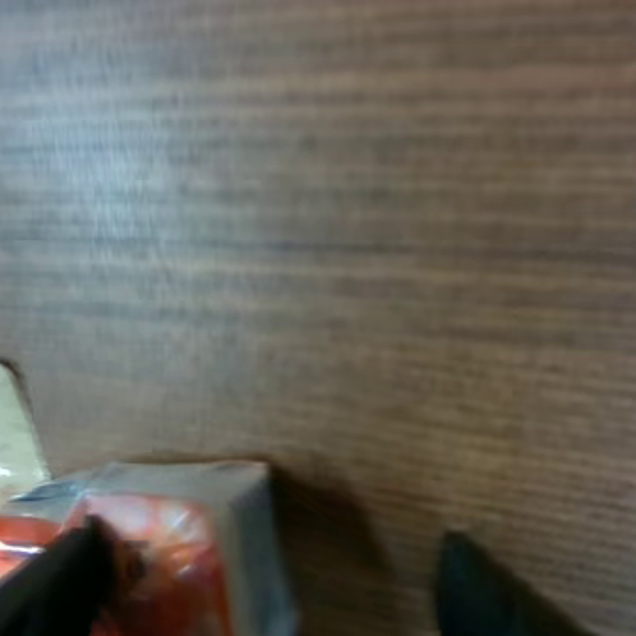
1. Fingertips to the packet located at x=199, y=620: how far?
0.5 inches
